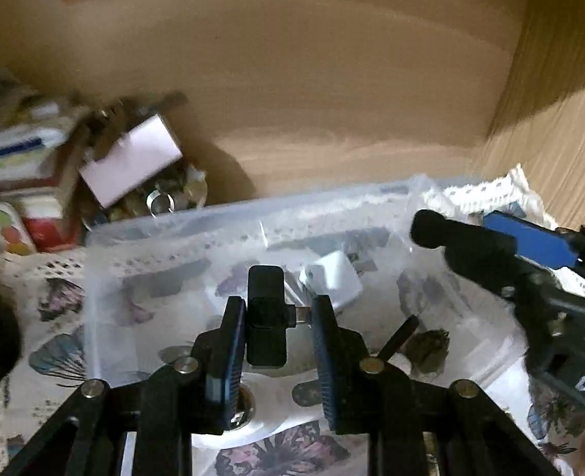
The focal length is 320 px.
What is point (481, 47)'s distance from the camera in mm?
285

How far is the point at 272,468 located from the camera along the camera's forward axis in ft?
0.472

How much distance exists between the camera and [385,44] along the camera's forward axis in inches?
10.24

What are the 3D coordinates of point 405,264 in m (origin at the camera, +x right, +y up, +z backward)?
(0.103, -0.024, -0.273)

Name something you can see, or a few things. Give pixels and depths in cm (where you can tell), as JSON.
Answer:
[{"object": "clear plastic bin", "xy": [229, 223]}, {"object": "white charger cube", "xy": [334, 282], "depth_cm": 20.7}]

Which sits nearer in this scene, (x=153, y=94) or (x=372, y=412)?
(x=372, y=412)

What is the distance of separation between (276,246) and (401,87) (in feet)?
0.721

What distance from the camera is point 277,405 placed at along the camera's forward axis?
0.476ft

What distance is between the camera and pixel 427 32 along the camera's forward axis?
25.8cm

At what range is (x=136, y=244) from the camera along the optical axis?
0.632 feet

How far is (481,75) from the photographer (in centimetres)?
31.6

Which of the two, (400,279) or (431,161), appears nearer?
(400,279)

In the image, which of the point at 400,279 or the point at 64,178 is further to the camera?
the point at 400,279

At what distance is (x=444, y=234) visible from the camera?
13.7 cm

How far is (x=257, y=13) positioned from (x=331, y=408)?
0.266m

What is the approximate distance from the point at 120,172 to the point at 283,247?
0.467 feet

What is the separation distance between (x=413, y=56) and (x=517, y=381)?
1.074 feet

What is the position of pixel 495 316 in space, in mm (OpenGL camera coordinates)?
(185, -72, -238)
